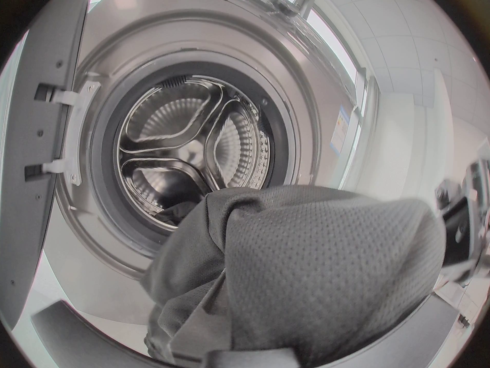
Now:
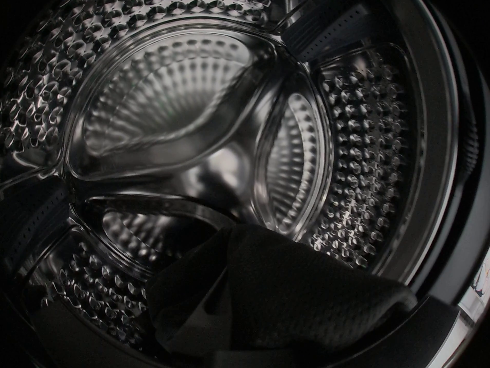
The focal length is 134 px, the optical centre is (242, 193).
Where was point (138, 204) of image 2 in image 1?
[153, 164]
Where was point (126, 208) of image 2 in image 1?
[147, 166]
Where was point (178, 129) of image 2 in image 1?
[174, 133]
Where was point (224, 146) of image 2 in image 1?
[195, 138]
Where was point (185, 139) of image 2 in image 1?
[177, 137]
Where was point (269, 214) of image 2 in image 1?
[215, 173]
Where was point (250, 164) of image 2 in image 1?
[204, 148]
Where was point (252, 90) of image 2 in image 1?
[206, 115]
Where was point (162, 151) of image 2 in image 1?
[168, 141]
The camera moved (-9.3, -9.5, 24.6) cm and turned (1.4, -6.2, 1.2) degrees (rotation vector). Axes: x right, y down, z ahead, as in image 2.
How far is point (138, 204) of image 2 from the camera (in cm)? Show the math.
In image 1: (153, 164)
Lens distortion: too large to triangulate
Depth by eye ≈ 16.2 cm
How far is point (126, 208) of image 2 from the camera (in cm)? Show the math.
In image 1: (147, 166)
Lens distortion: too large to triangulate
Depth by eye ≈ 16.0 cm
